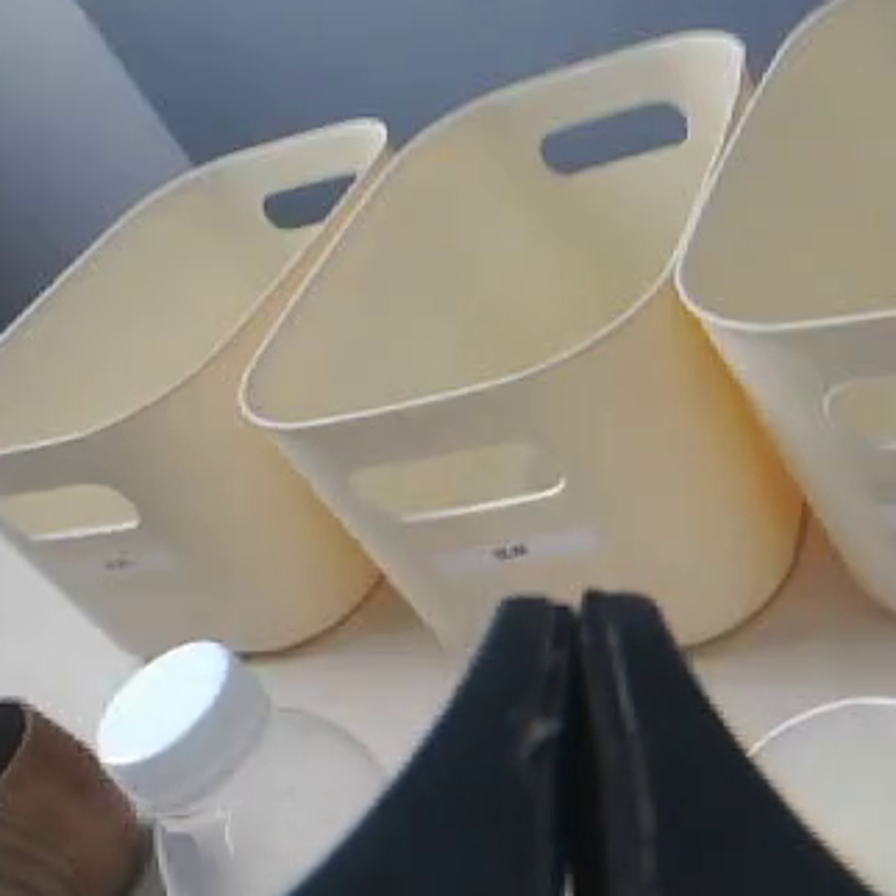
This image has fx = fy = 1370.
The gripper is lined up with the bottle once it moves 3.2 inches to the left and 6.2 inches down.
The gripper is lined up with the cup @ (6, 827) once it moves 7.8 inches to the left and 10.2 inches down.
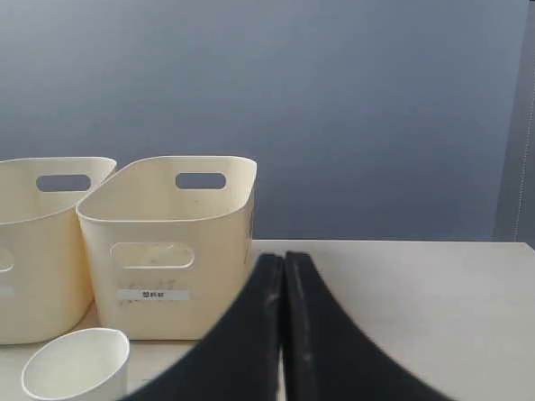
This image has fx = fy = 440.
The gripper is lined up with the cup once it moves 6.4 inches to the left and 8.1 inches down.
